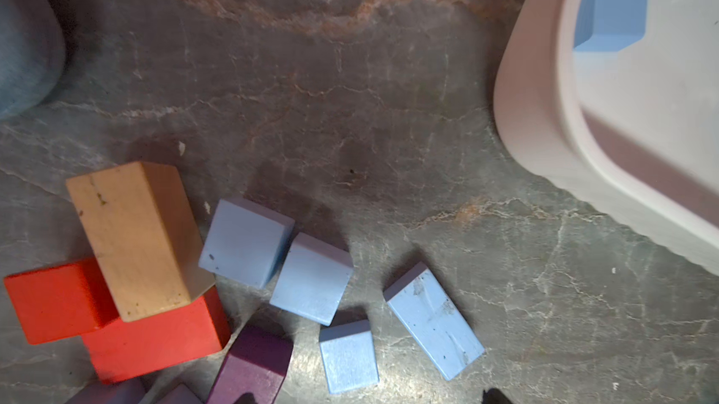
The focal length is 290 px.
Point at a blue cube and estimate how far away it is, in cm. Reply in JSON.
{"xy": [417, 299], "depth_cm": 15.5}
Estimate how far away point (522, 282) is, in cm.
17.8
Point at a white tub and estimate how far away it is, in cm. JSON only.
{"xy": [637, 126], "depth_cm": 16.9}
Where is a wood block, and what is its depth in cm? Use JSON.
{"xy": [130, 200], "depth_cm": 11.6}
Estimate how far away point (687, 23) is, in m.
0.161
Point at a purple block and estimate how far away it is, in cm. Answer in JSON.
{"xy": [256, 360], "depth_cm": 13.7}
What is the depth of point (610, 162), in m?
0.101
